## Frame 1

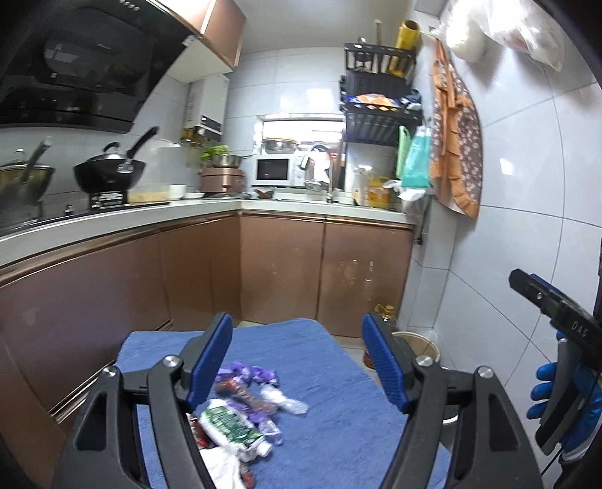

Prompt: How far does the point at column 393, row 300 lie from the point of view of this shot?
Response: 45.0in

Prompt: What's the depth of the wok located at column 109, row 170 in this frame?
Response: 21.3in

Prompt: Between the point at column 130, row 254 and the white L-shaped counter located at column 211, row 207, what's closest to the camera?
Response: The point at column 130, row 254

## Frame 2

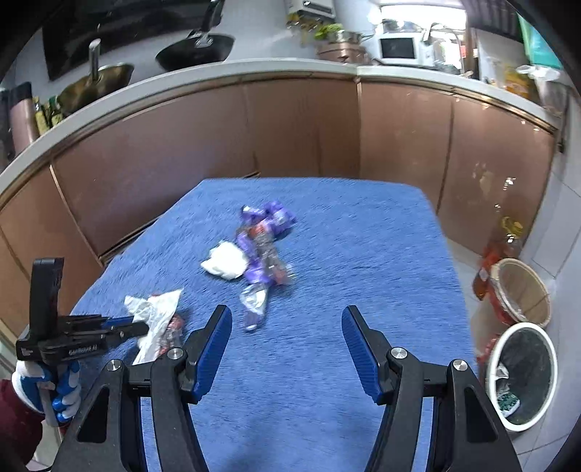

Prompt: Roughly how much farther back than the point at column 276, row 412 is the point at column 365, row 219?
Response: 7.8in

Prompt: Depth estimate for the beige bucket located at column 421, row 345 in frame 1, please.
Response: 35.8in

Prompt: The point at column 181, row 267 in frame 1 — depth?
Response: 30.2in

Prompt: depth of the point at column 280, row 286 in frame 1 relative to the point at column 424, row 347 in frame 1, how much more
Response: 14.3in

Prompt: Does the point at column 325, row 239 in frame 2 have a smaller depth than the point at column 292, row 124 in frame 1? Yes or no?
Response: Yes

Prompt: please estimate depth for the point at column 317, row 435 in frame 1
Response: 12.3in

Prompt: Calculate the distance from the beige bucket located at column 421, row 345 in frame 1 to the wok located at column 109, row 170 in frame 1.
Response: 56.9in

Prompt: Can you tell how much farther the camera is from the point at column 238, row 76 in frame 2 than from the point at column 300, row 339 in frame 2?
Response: 10.9in

